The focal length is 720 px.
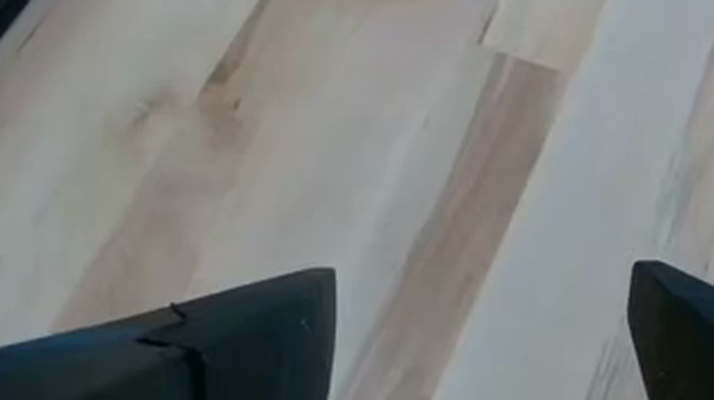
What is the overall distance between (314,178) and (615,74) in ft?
0.389

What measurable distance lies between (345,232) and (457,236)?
0.039 m

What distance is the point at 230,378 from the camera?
71 millimetres

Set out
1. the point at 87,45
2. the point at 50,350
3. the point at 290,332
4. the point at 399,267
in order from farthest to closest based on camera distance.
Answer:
the point at 87,45 > the point at 399,267 > the point at 290,332 > the point at 50,350

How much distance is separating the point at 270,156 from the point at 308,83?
3.3 cm

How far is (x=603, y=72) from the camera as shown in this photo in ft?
0.864

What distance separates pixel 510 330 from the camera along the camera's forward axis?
235 mm

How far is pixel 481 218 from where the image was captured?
25.0 centimetres

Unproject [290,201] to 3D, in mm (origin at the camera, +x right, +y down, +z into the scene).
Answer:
(-24, 0, 264)

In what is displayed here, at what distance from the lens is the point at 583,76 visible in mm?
264

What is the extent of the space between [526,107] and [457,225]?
0.173 feet

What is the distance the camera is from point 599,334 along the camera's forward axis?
0.754ft

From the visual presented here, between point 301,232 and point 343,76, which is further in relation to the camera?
point 343,76

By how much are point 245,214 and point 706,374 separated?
0.659 ft

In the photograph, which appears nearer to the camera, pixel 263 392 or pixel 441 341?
pixel 263 392

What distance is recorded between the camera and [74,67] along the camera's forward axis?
300 mm

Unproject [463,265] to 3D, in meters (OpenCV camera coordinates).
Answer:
(0.037, 0.022, 0.245)

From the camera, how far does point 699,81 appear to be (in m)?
0.256

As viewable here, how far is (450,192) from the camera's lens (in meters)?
0.256

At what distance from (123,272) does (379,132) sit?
0.104 meters

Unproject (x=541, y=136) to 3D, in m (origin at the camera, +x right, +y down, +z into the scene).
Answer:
(0.067, -0.023, 0.258)

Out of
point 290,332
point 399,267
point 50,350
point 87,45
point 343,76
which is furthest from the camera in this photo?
point 87,45

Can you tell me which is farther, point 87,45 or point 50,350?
point 87,45
